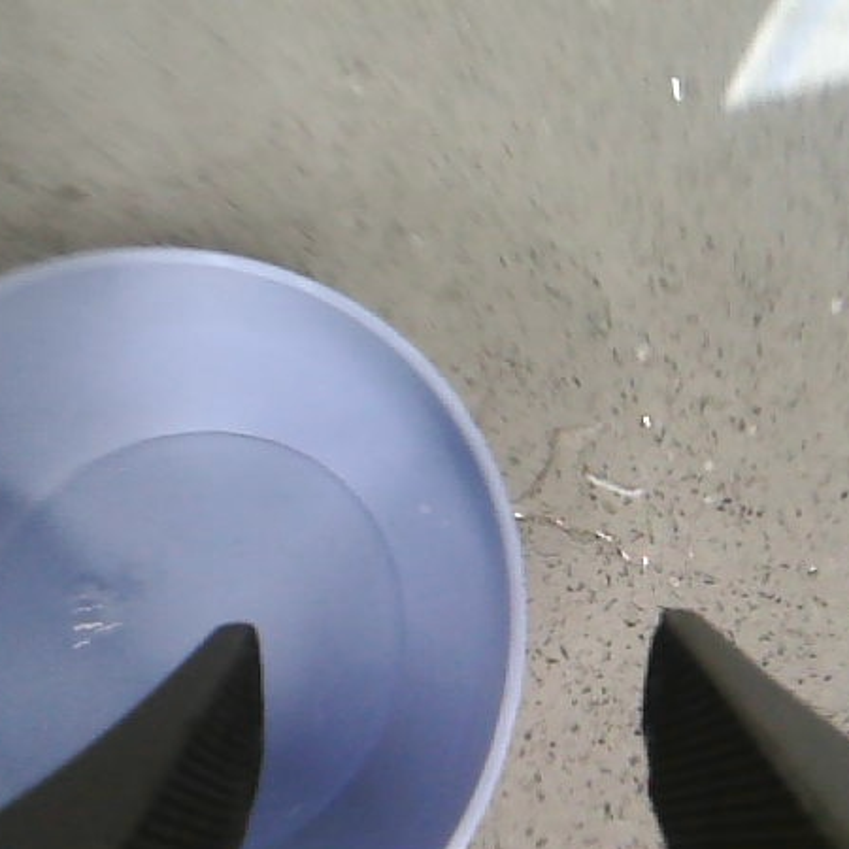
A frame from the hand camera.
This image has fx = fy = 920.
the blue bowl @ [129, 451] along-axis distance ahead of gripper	12.9 cm
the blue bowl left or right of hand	left
